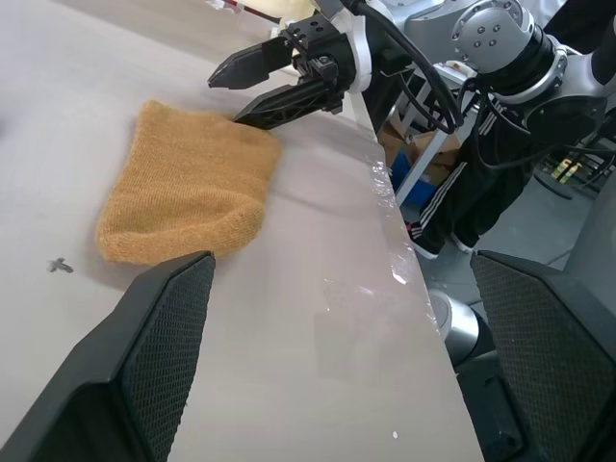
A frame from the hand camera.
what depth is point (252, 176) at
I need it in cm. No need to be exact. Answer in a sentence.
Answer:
Along the camera's viewing axis, point (252, 176) is 23 cm out.
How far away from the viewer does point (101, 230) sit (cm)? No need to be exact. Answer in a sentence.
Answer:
The z-distance from the camera to point (101, 230) is 15 cm.
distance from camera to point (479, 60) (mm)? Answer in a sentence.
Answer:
The depth of point (479, 60) is 298 mm.
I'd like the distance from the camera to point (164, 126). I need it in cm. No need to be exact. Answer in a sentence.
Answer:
The depth of point (164, 126) is 23 cm.
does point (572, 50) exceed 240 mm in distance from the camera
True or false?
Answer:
true
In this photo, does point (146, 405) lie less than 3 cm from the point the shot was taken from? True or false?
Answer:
false
